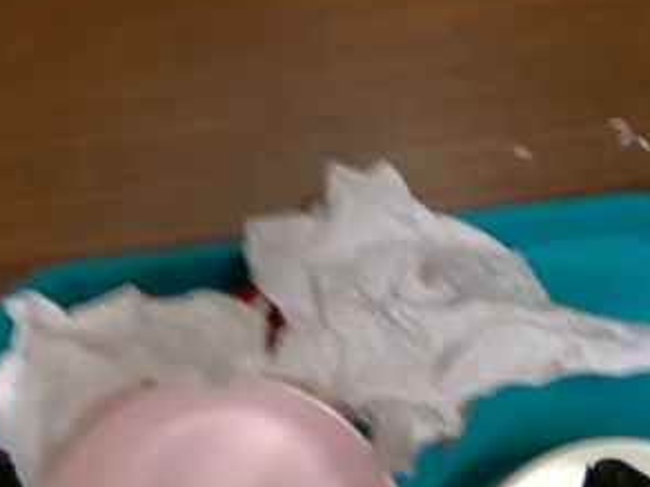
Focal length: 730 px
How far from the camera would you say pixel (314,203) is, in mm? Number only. 292
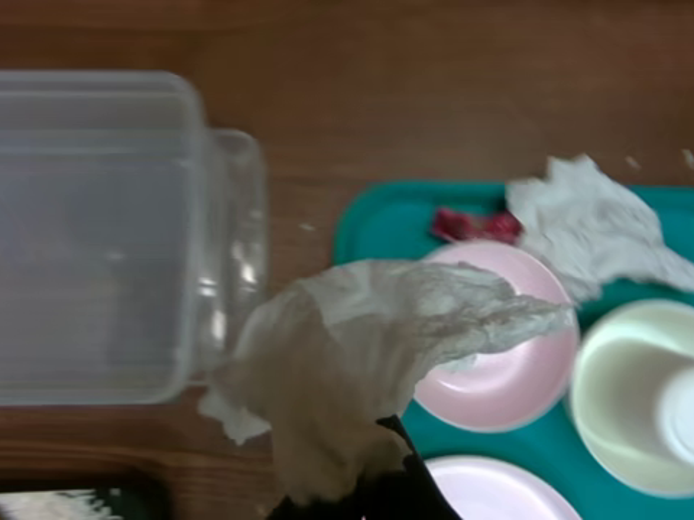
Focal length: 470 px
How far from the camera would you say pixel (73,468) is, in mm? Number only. 351
